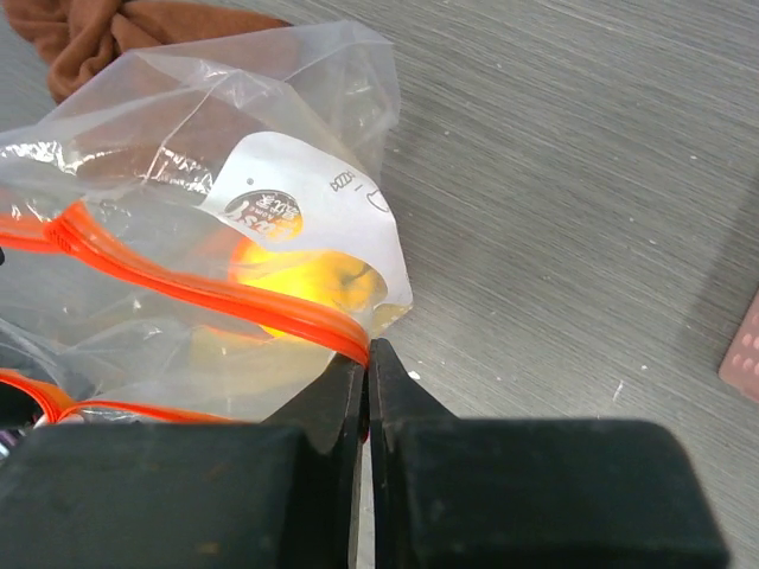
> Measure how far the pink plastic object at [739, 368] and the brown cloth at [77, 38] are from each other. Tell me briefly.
602 mm
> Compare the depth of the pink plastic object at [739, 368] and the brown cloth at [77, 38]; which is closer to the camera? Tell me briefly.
The pink plastic object, I think.
